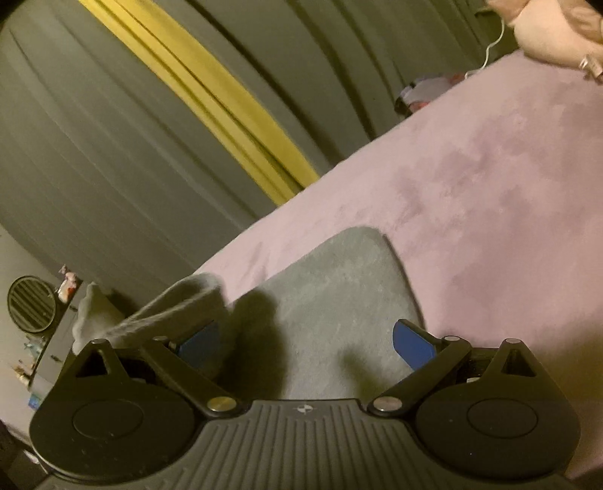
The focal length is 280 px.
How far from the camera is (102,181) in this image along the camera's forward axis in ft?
3.660

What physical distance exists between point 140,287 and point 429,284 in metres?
1.765

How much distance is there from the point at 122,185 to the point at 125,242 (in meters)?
0.357

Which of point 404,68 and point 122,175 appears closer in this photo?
point 404,68

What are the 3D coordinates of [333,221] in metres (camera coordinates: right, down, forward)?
(0.037, -0.050, 0.384)

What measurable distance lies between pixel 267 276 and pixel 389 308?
229 millimetres

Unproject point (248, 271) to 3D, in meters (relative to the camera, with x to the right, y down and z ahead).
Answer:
(-0.096, 0.023, 0.458)

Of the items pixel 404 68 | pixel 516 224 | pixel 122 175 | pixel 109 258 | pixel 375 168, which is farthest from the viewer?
pixel 109 258

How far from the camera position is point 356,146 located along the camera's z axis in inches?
44.62

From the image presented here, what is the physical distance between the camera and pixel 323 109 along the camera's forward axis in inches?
40.87

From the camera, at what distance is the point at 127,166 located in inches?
43.08

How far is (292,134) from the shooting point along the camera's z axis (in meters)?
1.070

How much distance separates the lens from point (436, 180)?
0.951 feet

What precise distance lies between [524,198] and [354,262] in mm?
182

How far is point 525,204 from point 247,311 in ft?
1.043

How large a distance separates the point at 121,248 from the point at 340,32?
1562mm

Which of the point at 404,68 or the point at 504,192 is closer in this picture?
the point at 504,192

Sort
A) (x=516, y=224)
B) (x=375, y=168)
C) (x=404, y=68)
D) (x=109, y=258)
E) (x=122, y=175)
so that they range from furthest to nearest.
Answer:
(x=109, y=258), (x=122, y=175), (x=404, y=68), (x=375, y=168), (x=516, y=224)

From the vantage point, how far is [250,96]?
3.250 ft

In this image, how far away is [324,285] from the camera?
28.4 cm

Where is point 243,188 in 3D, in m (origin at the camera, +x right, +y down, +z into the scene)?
(-0.282, -0.314, 1.219)

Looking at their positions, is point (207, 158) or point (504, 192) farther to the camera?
point (207, 158)

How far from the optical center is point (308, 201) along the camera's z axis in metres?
0.483
